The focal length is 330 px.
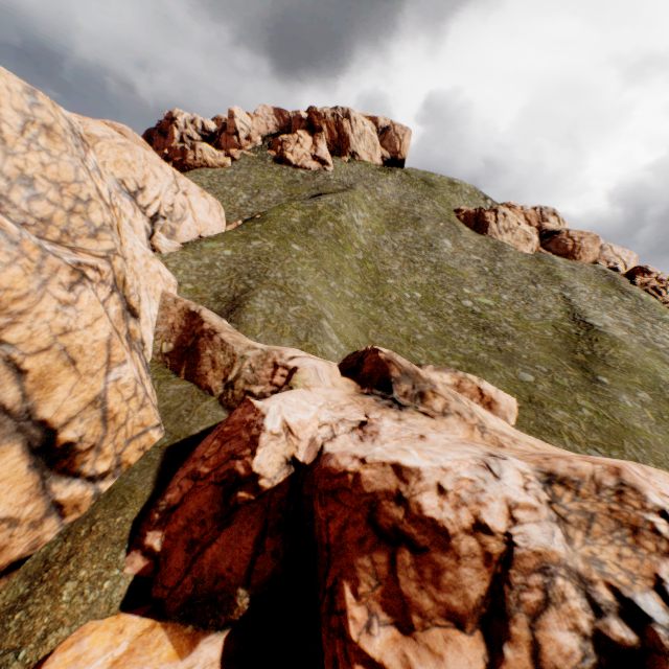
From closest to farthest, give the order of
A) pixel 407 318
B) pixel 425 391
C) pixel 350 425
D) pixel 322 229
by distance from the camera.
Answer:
pixel 350 425
pixel 425 391
pixel 407 318
pixel 322 229

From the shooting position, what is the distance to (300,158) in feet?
234

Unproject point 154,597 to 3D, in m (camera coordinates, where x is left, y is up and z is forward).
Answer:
(5.77, -8.41, 10.70)

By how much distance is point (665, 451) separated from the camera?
21.0m

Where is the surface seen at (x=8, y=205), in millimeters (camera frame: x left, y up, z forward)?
(9917, 3932, 10188)

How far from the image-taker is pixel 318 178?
223 feet

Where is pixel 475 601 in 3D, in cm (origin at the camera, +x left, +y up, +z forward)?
(-350, -665, 833)

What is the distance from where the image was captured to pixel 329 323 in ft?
85.6

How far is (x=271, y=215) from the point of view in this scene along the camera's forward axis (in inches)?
1563

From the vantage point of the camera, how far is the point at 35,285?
9.35m

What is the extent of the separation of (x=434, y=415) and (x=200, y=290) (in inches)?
766

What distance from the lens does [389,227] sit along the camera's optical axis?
5203 centimetres

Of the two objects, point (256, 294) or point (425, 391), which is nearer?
point (425, 391)

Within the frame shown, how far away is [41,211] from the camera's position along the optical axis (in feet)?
36.0

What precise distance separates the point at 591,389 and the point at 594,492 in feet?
64.6

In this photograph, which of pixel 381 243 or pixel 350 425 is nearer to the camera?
pixel 350 425

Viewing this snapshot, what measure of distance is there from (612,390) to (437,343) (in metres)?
13.5

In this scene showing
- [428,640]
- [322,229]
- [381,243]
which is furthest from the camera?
[381,243]

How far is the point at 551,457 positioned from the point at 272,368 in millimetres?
13609

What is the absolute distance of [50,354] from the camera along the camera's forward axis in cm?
1012

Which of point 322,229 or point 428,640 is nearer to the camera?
point 428,640

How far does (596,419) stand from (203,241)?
3493cm

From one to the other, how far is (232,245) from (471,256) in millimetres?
36159
